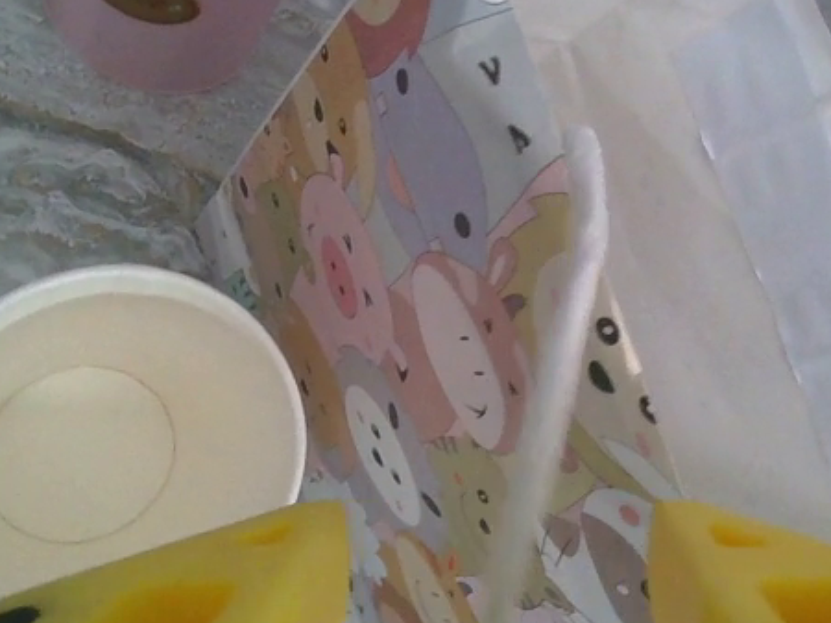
gap fingertips the white paper bag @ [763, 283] (inches)	7.0
